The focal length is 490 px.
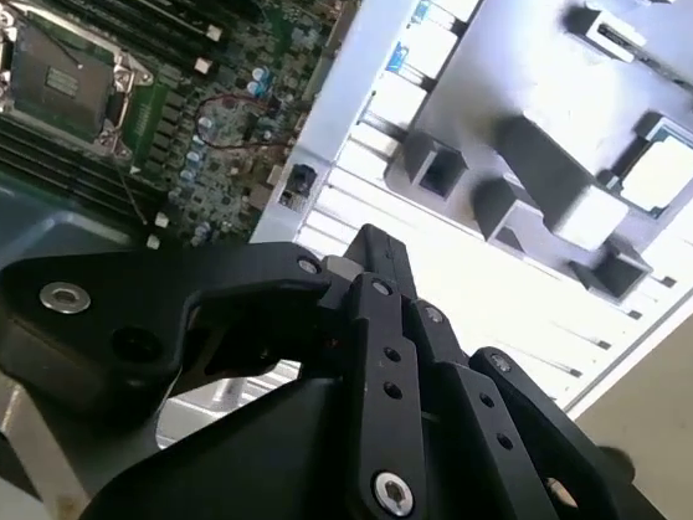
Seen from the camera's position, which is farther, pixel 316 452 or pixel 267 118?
pixel 267 118

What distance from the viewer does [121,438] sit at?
0.07 metres

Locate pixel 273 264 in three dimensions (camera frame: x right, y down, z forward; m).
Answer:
(-0.015, 0.001, 0.105)

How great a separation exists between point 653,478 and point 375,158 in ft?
6.90

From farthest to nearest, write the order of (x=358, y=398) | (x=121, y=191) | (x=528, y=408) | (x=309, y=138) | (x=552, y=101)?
(x=121, y=191)
(x=552, y=101)
(x=309, y=138)
(x=528, y=408)
(x=358, y=398)

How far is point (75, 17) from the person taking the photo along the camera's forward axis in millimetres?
302

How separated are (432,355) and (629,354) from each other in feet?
1.43

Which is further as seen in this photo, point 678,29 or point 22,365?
point 678,29

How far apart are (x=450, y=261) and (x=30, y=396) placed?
366mm

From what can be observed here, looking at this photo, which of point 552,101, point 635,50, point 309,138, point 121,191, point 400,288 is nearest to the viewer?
point 400,288

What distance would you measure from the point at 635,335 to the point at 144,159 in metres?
0.44

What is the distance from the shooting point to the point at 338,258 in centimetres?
13.5

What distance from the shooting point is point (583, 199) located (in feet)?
0.73

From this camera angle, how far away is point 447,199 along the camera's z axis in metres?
0.33

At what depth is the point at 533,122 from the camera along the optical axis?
331 mm

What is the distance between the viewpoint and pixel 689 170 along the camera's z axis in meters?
0.34

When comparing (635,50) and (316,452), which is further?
(635,50)

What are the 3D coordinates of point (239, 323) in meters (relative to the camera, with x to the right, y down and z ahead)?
(-0.021, 0.013, 0.099)

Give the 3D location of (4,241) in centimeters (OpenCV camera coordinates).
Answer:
(-22.0, -1.2, 31.9)

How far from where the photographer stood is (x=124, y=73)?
1.034 ft

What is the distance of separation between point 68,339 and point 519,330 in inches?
16.94

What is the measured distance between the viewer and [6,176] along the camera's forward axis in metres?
0.36

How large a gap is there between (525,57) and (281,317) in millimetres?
293
